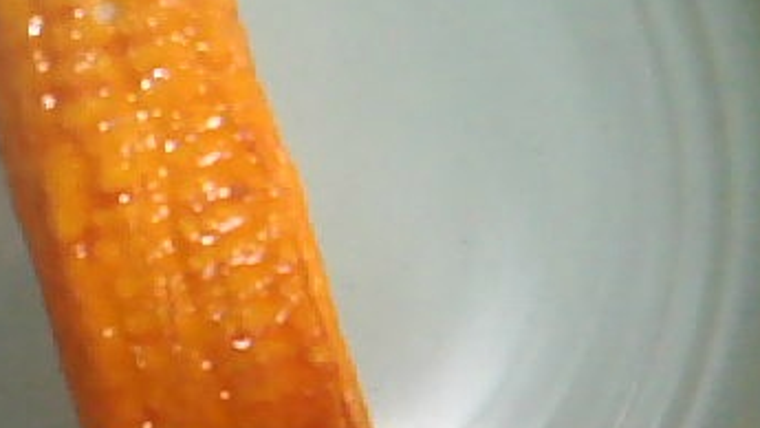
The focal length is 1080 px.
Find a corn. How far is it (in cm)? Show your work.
Location: (188, 334)
Edge pixels: (63, 359), (328, 285)
Size in the image = √((328 − 63)² + (359 − 285)²) = 275 px
Real size ≈ 3.4 cm
Depth = focal length × real size / size in the image = 1080 × 3.4 / 275 = 13.4 cm
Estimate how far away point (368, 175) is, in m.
0.173
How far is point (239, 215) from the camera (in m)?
0.128
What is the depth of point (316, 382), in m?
0.128
